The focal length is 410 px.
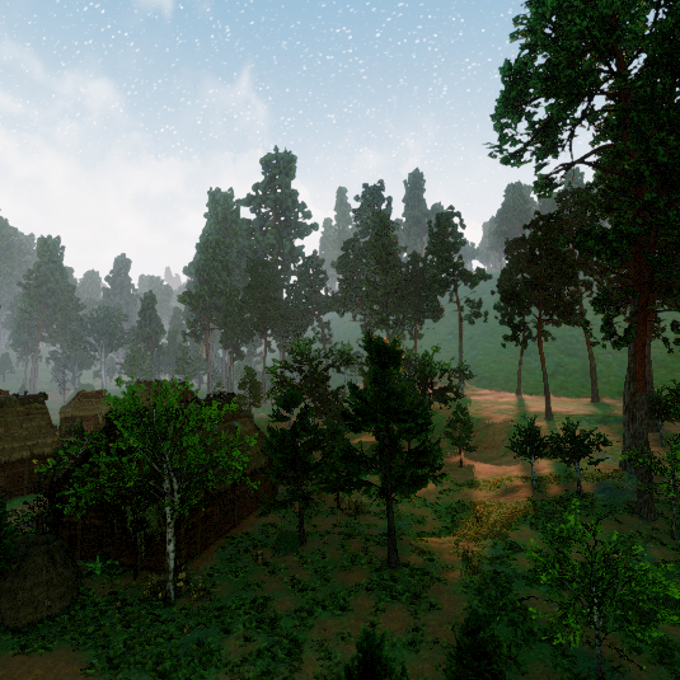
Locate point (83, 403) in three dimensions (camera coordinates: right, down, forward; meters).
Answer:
(-38.19, 9.38, 61.50)

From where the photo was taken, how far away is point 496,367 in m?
75.7

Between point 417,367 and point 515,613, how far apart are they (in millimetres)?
30019

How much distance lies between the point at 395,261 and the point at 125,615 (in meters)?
67.9

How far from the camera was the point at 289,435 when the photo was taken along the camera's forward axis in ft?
74.3

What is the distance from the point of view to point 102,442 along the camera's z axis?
19172 mm

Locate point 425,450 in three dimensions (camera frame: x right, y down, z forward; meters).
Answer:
(4.08, 5.23, 19.47)

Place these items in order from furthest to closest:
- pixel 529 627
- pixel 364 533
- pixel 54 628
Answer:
1. pixel 364 533
2. pixel 54 628
3. pixel 529 627

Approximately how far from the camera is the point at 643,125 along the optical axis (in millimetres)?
25227

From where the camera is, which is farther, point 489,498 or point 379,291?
point 379,291

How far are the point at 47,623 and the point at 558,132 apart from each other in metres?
48.1

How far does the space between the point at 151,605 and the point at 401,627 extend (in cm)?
1120

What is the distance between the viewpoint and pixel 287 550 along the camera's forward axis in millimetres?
22789

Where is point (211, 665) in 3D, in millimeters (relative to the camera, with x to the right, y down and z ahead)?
(-4654, 11834, 15301)

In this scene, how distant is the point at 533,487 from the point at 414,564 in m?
14.6

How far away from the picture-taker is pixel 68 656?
16019mm

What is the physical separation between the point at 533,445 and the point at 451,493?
24.3ft

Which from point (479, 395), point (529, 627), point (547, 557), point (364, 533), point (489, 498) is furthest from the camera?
point (479, 395)

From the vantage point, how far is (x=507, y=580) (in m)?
18.7

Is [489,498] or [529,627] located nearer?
[529,627]

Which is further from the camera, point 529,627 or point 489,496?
point 489,496

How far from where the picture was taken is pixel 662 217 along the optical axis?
2279 cm

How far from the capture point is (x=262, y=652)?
15.8 m
